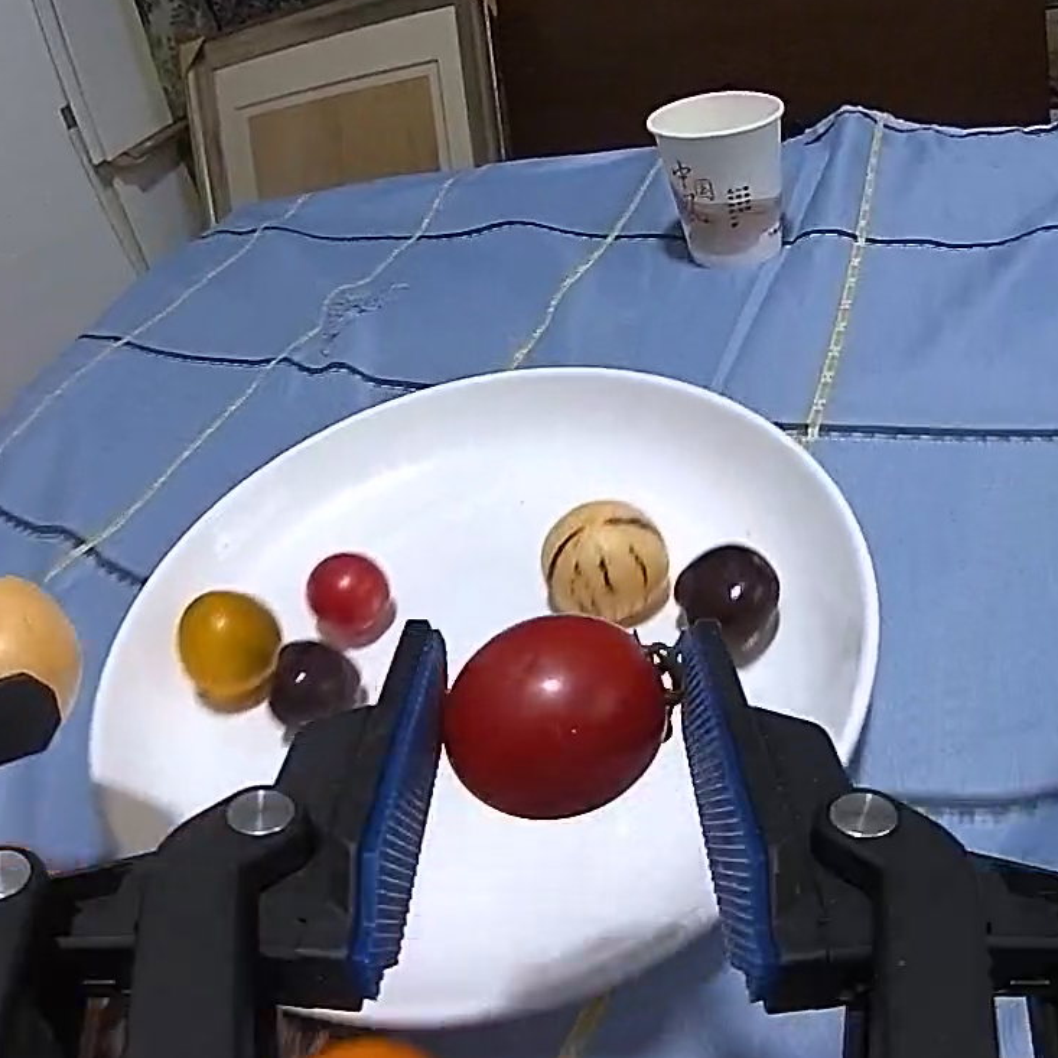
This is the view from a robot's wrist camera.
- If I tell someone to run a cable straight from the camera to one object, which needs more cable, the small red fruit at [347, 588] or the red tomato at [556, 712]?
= the small red fruit
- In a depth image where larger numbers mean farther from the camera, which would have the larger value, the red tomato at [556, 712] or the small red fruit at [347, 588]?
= the small red fruit
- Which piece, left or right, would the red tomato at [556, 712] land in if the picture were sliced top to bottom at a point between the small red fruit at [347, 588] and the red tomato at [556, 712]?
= right
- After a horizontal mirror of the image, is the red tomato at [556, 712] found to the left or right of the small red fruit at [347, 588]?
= left
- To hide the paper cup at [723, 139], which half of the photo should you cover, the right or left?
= right
